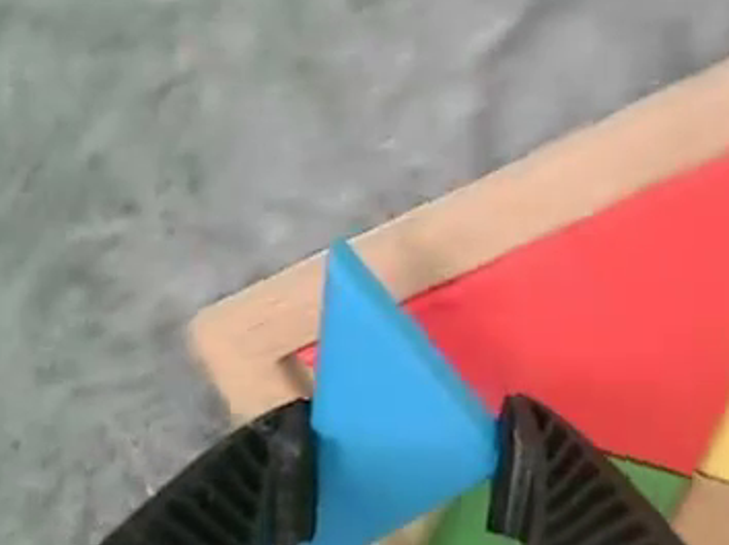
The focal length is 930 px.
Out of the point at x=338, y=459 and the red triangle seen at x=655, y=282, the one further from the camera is the red triangle seen at x=655, y=282.
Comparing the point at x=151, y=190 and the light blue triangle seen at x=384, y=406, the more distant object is the point at x=151, y=190.
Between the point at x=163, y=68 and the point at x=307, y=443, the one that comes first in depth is the point at x=307, y=443.
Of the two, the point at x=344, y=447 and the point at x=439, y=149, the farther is the point at x=439, y=149.
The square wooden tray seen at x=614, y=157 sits 148mm from the camera.
